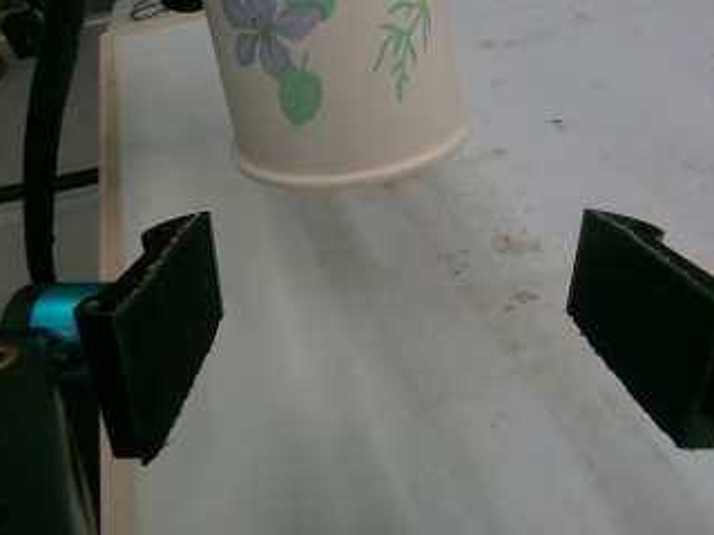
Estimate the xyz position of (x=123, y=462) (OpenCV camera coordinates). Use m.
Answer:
(-0.081, 0.068, 0.167)

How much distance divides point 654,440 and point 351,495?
0.102m

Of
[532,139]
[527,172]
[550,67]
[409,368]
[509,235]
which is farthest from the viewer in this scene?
[550,67]

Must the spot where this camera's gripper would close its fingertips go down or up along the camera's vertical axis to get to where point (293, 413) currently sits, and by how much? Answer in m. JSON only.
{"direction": "down", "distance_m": 0.047}

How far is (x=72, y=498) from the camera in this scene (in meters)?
0.047

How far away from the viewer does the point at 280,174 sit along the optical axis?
15.8 cm

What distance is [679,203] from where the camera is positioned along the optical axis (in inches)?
9.38

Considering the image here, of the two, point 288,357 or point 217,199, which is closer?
point 288,357

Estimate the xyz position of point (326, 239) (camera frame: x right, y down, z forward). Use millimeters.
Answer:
(-15, -14, 237)

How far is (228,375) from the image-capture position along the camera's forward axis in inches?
7.41

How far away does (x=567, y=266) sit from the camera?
0.215 meters

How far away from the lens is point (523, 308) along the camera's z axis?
0.201 meters

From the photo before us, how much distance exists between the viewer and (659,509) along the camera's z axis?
146mm

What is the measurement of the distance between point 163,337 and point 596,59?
1.232ft

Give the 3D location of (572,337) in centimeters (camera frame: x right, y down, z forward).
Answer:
(8.4, 2.7, 18.9)

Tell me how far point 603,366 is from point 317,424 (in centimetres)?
10.7

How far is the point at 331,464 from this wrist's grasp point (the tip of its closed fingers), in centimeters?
7.9

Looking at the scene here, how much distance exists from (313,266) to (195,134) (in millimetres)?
148

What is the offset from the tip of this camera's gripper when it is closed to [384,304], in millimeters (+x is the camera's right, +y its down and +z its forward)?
(3, 9, 94)

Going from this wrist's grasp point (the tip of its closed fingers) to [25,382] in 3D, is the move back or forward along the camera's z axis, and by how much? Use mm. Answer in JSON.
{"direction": "back", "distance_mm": 52}

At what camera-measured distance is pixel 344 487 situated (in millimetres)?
157

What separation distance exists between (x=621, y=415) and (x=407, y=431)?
7.4 cm

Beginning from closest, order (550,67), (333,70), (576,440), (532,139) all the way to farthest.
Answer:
(333,70) < (576,440) < (532,139) < (550,67)

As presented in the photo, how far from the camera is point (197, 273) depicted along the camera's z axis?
0.326 ft

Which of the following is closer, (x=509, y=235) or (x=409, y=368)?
(x=409, y=368)
